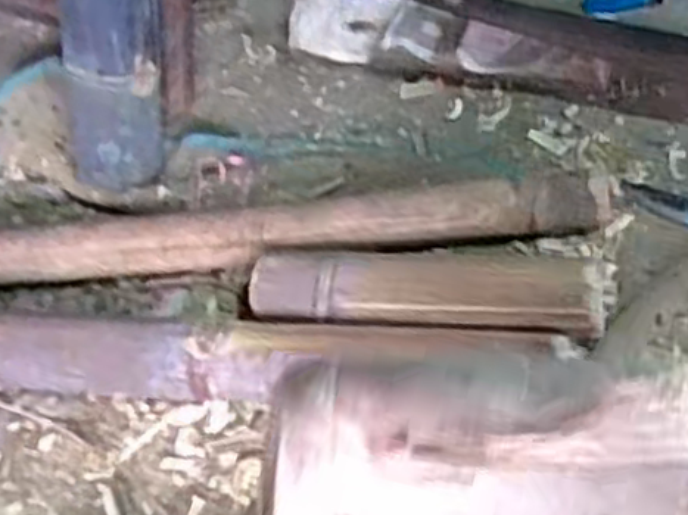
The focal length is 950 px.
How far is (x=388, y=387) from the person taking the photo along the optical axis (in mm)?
299

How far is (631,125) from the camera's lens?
784mm

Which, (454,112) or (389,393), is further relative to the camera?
(454,112)

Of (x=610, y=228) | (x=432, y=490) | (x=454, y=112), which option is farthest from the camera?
(x=454, y=112)

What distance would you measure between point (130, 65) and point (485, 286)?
0.340 metres

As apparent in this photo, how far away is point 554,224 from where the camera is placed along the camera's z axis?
71.8 cm

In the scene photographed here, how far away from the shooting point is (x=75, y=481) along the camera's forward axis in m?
0.737

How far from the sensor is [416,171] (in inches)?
31.76

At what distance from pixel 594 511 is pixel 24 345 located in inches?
21.13

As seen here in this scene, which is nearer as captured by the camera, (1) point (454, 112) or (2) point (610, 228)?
(2) point (610, 228)

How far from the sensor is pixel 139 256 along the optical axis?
78.6cm

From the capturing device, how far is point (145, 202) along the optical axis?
2.749ft

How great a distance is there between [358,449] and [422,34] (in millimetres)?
629

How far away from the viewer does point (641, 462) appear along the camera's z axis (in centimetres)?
29.5

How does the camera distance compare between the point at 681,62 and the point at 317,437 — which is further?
the point at 681,62

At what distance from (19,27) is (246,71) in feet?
0.818

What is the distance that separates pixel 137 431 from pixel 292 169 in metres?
0.239

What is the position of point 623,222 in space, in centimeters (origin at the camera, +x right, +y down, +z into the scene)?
(22.2, -2.6, 72.9)

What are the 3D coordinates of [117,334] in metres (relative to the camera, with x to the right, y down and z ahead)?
(-0.152, 0.052, 0.720)

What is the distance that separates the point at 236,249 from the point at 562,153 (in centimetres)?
27.7

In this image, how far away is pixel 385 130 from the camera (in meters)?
0.853

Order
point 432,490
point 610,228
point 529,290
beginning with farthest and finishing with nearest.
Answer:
point 610,228 > point 529,290 > point 432,490

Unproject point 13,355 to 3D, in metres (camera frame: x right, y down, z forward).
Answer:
(-0.225, 0.066, 0.744)
